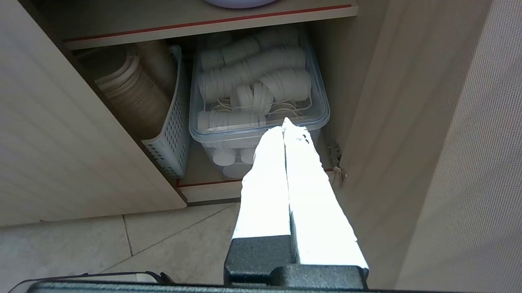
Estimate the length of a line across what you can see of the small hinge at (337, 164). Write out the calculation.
Physical size ≈ 10.5 cm
Edge pixels: (332, 142), (342, 184)
Size in pixels = √((342 − 332)² + (184 − 142)²) = 43 px
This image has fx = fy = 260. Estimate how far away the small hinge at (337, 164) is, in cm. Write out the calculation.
Distance = focal length × physical size / size in pixels = 260 × 10.5 / 43 = 63.5 cm
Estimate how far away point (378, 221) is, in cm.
46.7
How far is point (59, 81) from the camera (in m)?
0.352
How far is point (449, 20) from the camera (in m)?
0.231
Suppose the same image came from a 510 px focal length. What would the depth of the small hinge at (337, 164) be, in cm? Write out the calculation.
Distance = focal length × physical size / size in pixels = 510 × 10.5 / 43 = 124.5 cm
